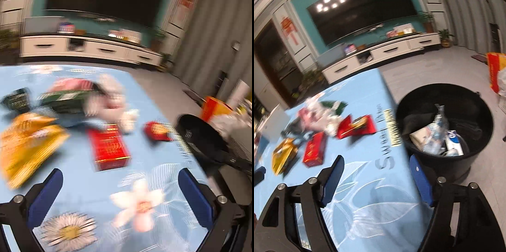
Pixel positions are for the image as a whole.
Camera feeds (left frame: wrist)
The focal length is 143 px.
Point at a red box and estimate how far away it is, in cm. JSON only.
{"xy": [109, 147], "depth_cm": 24.3}
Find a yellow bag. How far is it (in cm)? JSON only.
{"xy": [26, 143], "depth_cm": 16.4}
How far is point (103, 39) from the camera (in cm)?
158.1
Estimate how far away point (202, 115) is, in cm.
124.4
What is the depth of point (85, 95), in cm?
23.4
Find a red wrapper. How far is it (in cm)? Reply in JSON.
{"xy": [156, 131], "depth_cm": 30.0}
